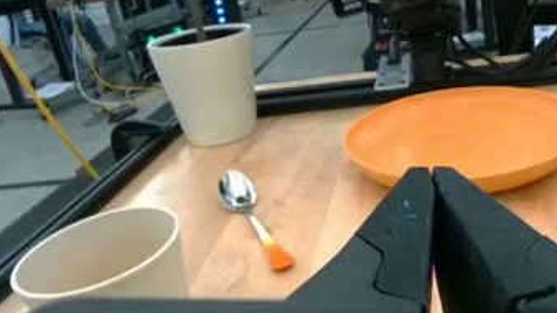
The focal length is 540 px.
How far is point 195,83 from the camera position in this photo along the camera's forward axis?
0.698 metres

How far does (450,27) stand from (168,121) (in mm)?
415

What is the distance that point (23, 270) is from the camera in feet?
1.032

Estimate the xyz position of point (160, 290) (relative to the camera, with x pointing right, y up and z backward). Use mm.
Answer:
(-59, -69, -301)

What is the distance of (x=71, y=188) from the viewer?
3.175 meters

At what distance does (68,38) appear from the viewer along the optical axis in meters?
5.145

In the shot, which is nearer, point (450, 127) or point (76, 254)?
point (76, 254)

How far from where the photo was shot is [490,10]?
3.327ft

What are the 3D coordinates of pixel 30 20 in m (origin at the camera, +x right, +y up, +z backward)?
(-2.228, 1.263, -5.274)

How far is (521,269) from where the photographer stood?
0.203ft

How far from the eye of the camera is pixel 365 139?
59.3 cm

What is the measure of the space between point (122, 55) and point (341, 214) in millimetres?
4965

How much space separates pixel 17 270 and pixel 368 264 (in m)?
0.284

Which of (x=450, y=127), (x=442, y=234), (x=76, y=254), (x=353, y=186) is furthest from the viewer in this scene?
(x=450, y=127)

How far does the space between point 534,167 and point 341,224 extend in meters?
0.179

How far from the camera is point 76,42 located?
5028mm

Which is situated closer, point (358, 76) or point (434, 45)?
point (434, 45)

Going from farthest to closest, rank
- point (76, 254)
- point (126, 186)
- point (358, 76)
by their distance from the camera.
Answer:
point (358, 76)
point (126, 186)
point (76, 254)

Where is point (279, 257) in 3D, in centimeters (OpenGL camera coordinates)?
(0.3, -8.2, -45.3)

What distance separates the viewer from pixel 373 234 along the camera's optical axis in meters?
0.075

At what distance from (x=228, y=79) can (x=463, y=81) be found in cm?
32.5

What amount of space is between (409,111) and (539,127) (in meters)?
0.159

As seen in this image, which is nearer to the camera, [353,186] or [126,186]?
[353,186]
